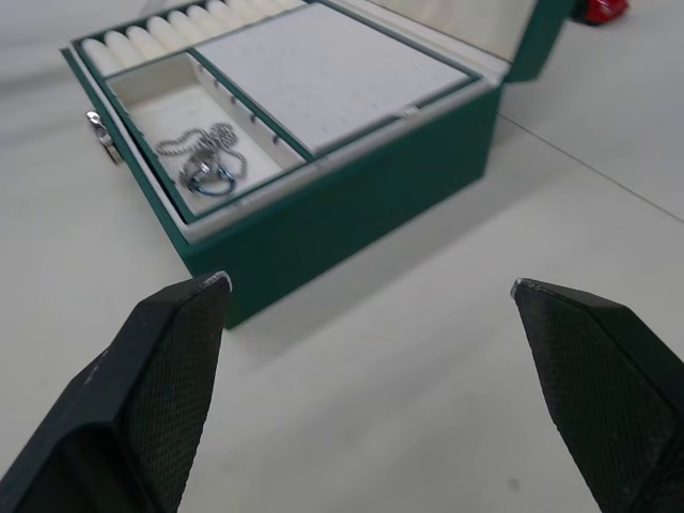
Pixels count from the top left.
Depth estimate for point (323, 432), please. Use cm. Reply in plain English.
The distance between the lens and point (323, 432) is 16.1 cm.

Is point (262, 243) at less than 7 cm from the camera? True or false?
False.

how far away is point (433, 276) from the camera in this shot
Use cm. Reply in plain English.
Point (433, 276) lies at roughly 20.6 cm from the camera.

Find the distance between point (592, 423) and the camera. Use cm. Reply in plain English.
The z-distance from the camera to point (592, 423) is 7.3 cm.

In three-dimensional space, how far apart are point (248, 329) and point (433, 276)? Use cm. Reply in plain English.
The real-world distance between point (248, 329) and point (433, 276) is approximately 9.3 cm.

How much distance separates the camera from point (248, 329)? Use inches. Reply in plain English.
Point (248, 329) is at a depth of 7.7 in.

